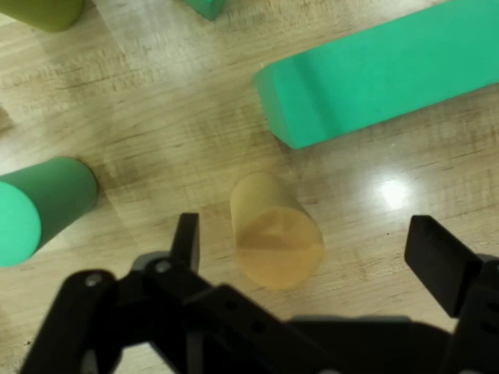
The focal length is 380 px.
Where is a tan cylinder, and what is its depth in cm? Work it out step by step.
Position in the image: (279, 249)
Endpoints: (236, 257), (302, 207)
Size in pixels = sqrt((302 - 236)^2 + (257 - 207)^2) = 83 px
Real size: about 3.5 cm
Distance = focal length * real size / size in pixels = 380 * 3.5 / 83 = 16.0 cm
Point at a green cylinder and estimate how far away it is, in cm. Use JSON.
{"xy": [25, 210], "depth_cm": 16.1}
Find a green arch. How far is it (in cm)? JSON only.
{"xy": [400, 73], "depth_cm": 15.0}
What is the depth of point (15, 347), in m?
0.256
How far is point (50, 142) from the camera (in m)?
0.229
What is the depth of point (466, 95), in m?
0.226
